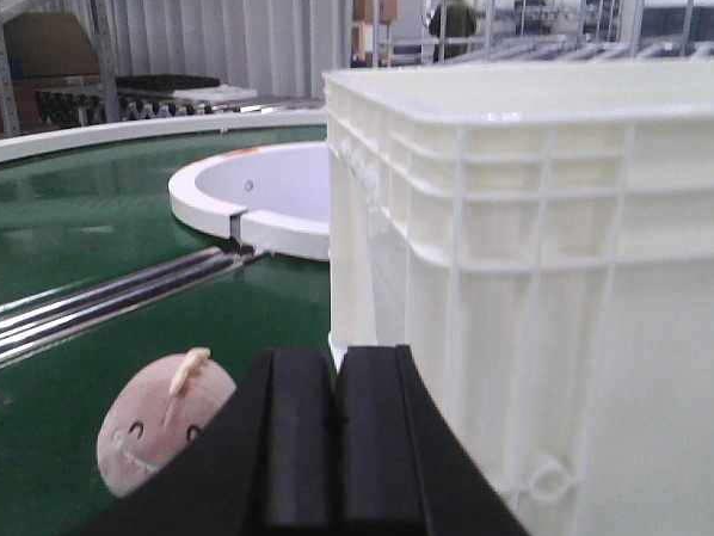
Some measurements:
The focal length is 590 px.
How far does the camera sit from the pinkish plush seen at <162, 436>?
319 mm.
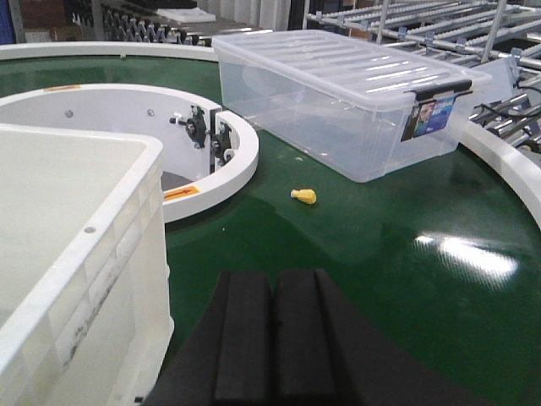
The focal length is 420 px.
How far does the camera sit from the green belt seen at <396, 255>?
611 mm.
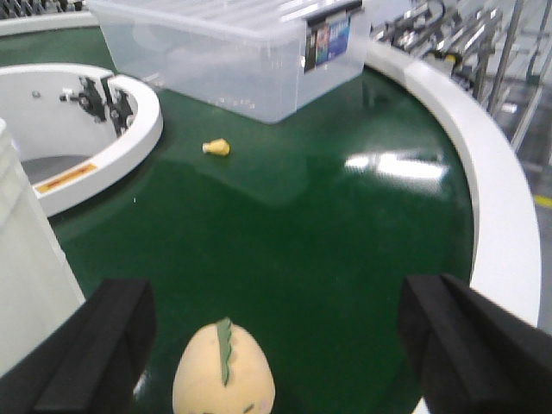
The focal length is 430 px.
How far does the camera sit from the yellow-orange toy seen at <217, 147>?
704 mm.
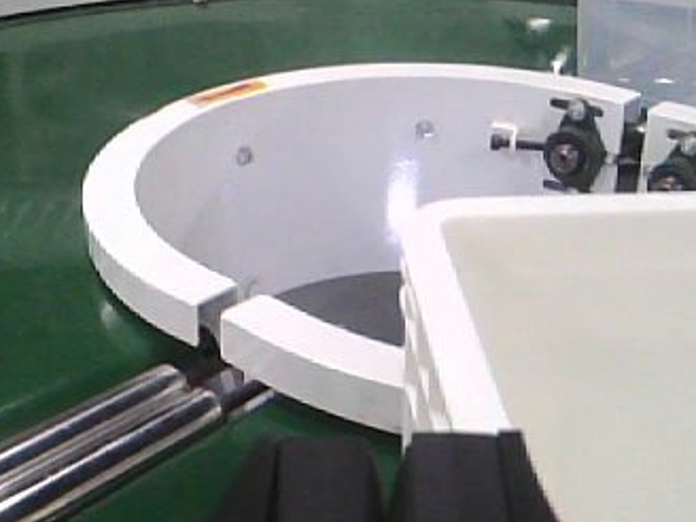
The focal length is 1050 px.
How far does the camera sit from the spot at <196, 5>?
1559 mm.
